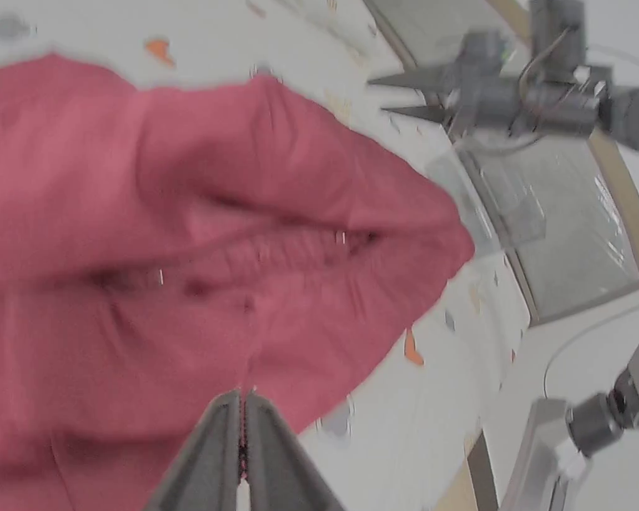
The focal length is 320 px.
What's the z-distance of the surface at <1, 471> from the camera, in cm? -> 8
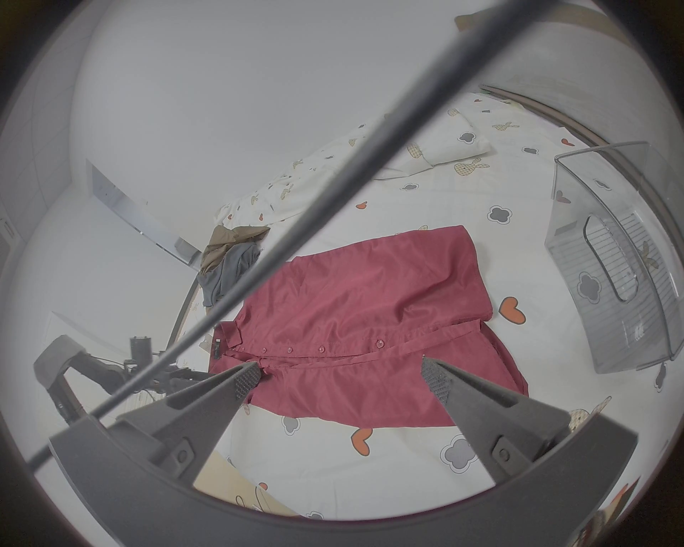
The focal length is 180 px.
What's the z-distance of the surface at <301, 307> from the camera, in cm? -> 40
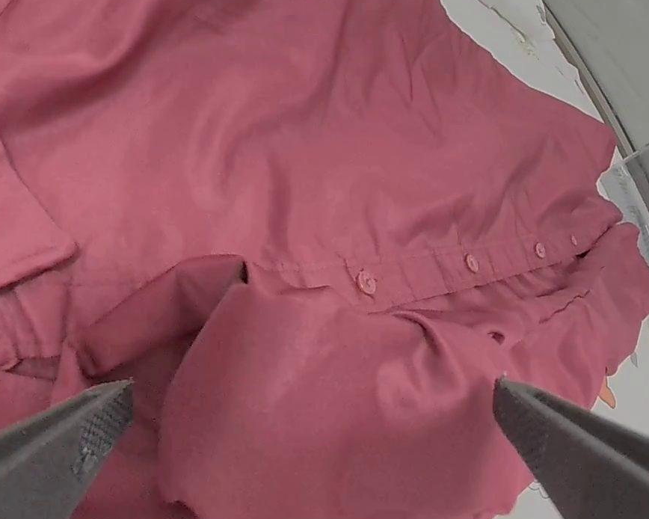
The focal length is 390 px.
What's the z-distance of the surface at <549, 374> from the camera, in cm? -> 21
